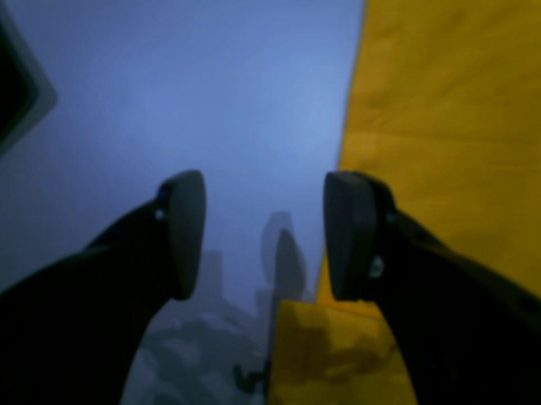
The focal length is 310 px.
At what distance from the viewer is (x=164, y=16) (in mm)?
219

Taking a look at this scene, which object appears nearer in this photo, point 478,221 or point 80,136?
point 478,221

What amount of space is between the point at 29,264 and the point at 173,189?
248 millimetres

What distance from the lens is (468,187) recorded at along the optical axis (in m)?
0.16

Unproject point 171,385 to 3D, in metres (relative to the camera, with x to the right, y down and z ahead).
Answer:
(-0.070, 0.129, 0.213)

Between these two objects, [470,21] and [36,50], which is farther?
[36,50]

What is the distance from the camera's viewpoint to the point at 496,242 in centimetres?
15.7

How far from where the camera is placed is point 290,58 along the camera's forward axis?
0.19 meters

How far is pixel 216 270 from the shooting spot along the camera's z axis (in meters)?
0.20

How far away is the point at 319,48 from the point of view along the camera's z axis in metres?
0.19

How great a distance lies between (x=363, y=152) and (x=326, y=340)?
11.2 centimetres

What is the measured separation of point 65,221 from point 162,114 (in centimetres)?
12.1

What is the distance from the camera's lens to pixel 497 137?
15.8 cm

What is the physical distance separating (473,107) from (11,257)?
362mm

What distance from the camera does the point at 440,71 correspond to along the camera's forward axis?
0.17 m

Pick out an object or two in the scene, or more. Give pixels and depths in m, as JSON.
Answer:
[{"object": "shirt", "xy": [496, 141], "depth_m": 0.158}]

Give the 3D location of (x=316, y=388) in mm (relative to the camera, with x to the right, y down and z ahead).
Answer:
(28, 112, 182)

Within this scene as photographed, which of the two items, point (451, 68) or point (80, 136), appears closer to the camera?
point (451, 68)
